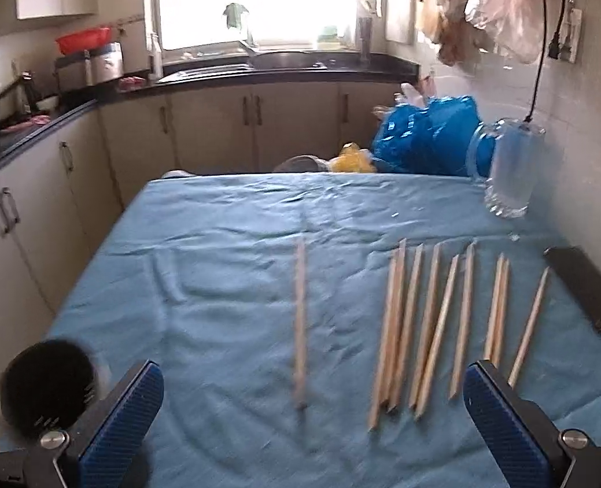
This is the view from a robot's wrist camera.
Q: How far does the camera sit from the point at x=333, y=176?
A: around 60.4 cm
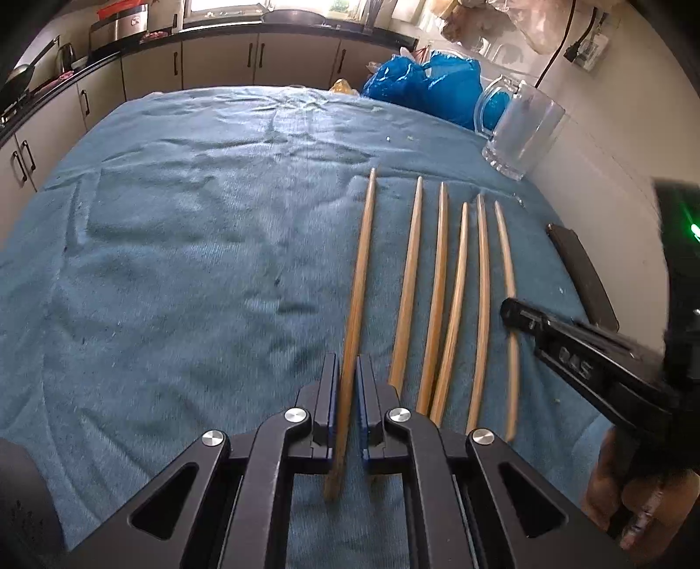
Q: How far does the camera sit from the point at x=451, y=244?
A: around 19.5 cm
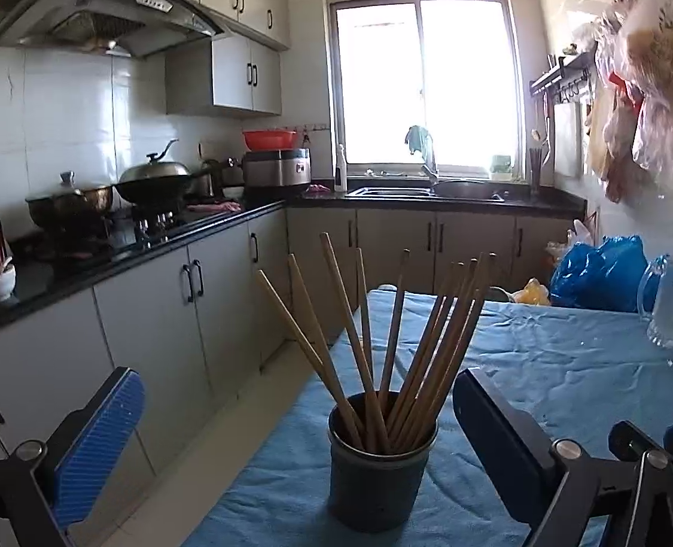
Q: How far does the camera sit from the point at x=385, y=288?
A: around 79.6 cm
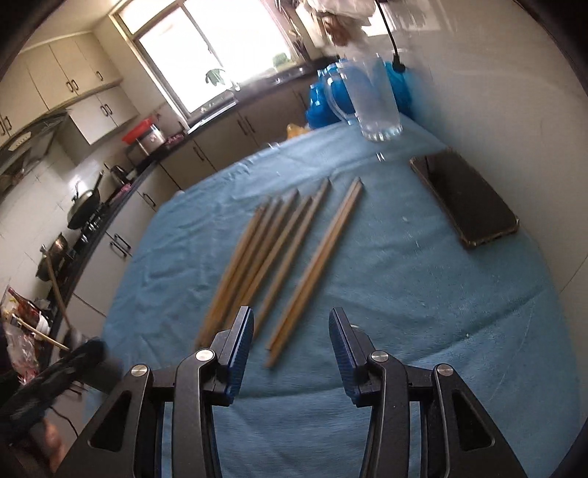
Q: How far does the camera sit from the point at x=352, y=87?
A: around 28.7 cm
